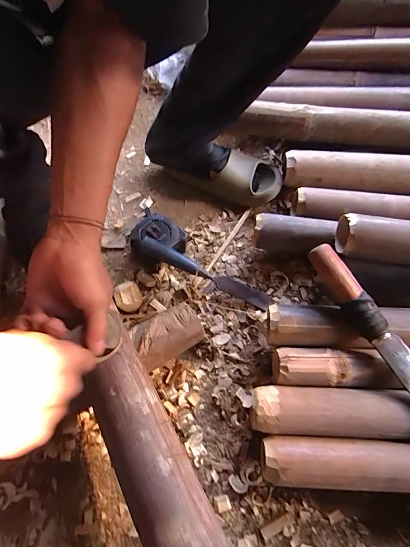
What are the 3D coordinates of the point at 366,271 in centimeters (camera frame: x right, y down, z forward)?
(23.9, -0.3, 46.3)

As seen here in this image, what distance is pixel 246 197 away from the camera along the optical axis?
0.591 meters

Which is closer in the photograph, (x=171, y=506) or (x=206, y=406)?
(x=171, y=506)

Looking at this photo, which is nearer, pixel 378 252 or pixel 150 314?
pixel 378 252

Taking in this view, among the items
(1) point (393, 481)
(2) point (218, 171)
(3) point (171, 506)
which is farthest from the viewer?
(2) point (218, 171)

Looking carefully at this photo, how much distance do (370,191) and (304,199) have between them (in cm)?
12.1

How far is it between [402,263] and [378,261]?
33 mm

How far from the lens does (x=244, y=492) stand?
1.262ft

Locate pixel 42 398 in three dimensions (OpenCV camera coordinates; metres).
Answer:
(-0.122, 0.093, 0.235)

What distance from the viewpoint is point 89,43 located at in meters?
0.284

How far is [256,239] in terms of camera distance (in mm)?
513

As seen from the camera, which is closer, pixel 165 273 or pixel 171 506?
pixel 171 506

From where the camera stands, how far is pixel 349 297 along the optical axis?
0.400m

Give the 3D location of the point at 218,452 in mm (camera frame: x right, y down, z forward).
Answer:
(18, 234, 411)

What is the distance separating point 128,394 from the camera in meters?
0.340

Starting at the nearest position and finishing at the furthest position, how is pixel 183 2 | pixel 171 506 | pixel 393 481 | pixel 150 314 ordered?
1. pixel 183 2
2. pixel 171 506
3. pixel 393 481
4. pixel 150 314

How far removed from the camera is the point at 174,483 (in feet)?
0.974

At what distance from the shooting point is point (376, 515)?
36.4 centimetres

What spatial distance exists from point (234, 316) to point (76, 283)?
271 millimetres

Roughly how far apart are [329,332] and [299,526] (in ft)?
0.747

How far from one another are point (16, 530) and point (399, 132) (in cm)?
81.9

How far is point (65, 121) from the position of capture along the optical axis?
11.96 inches

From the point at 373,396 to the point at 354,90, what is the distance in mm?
615
